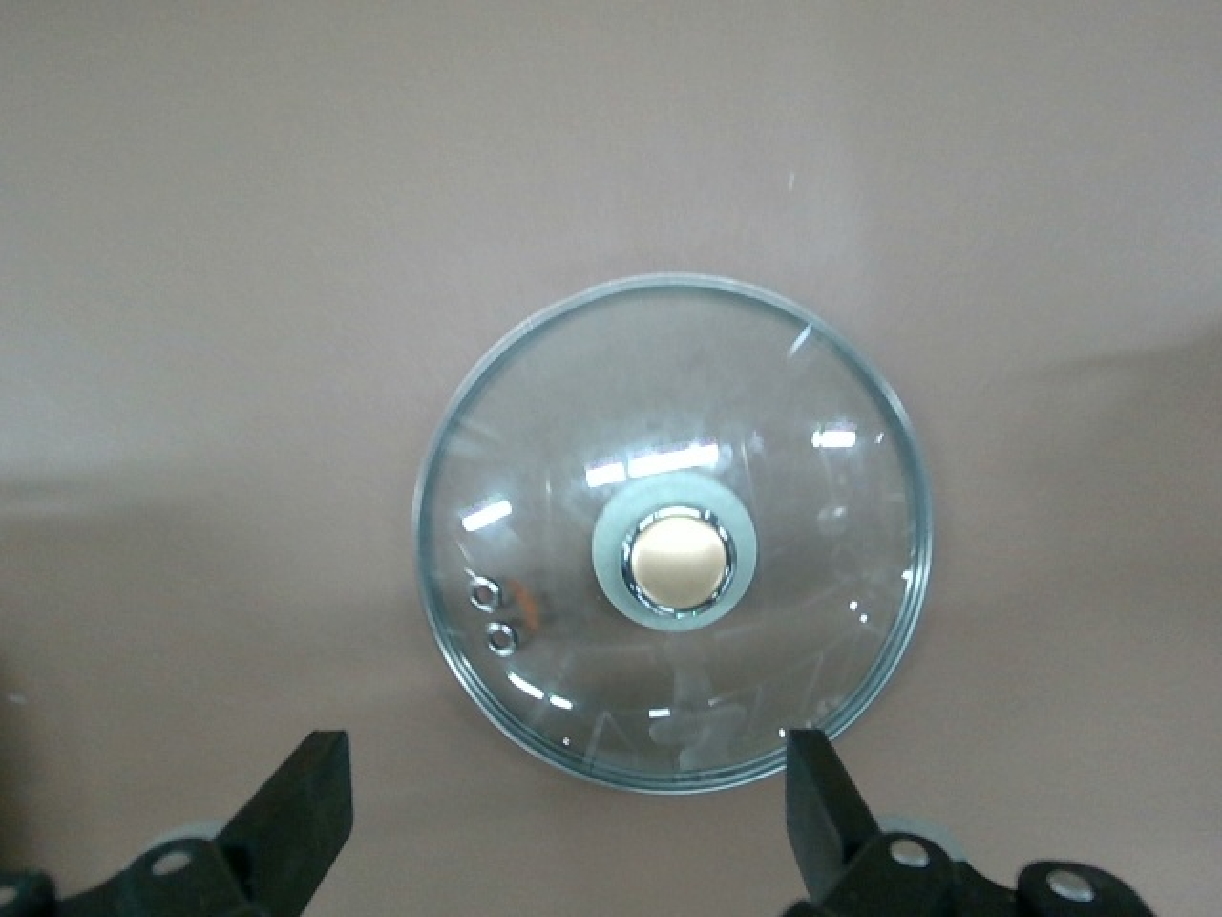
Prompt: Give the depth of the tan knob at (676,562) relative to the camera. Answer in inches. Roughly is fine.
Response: 12 in

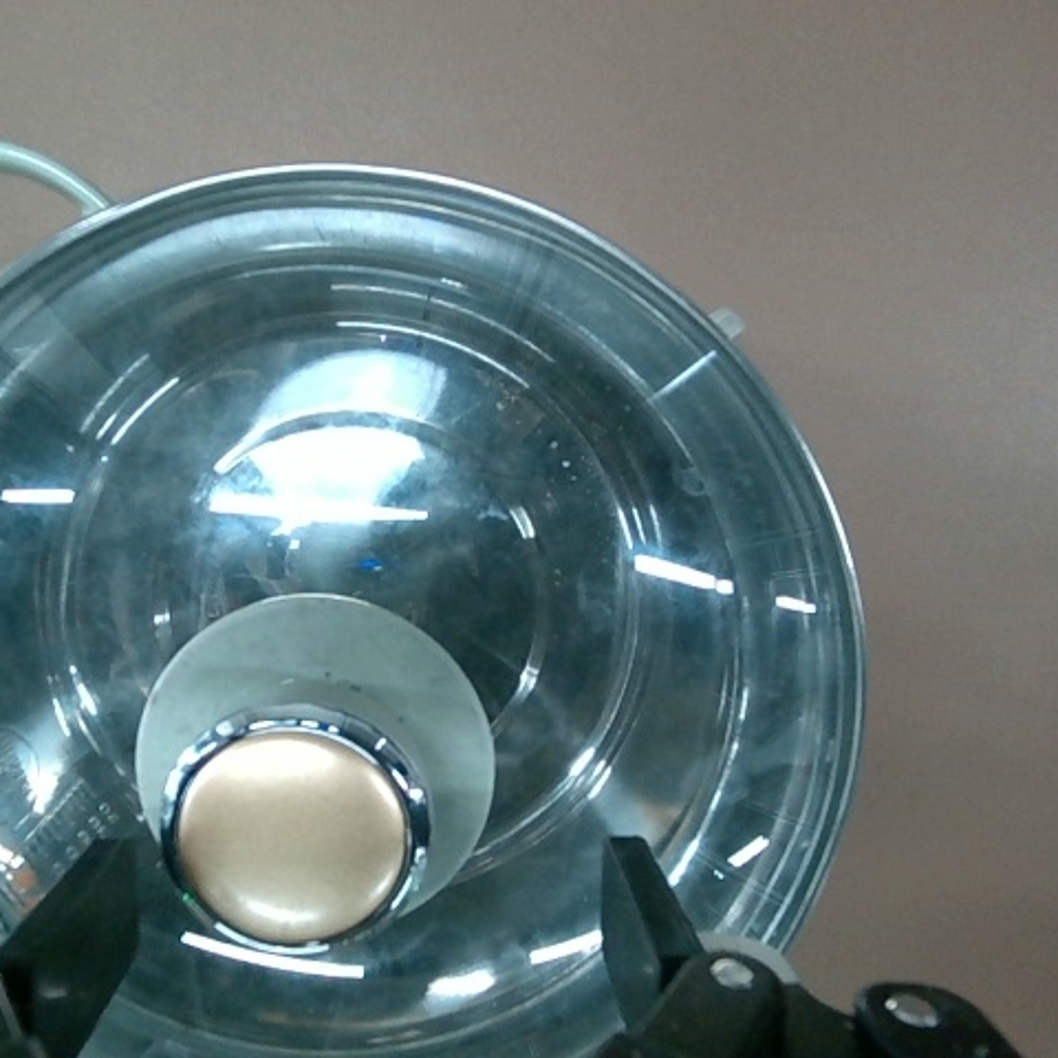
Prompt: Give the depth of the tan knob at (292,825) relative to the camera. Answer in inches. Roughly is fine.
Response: 6 in

